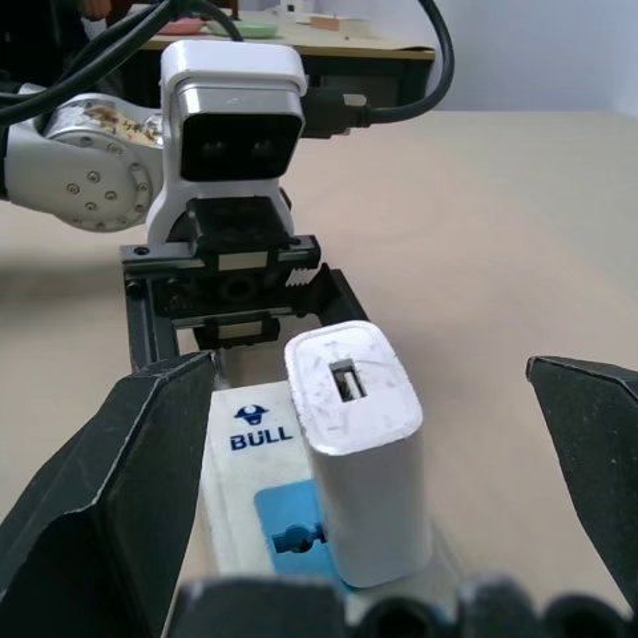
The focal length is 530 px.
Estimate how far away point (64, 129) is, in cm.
24.2
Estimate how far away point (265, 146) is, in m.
0.180
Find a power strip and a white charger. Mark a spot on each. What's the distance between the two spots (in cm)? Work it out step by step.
Power strip: at (257, 488), depth ≈ 14.3 cm
White charger: at (355, 399), depth ≈ 10.8 cm
Difference across the image ≈ 3.9 cm
Depth difference = 14.3 − 10.8 = 3.5 cm
Distance = √(difference across the image² + depth difference²) = √(3.9² + 3.5²) = 5.2 cm
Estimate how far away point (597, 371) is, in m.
0.083
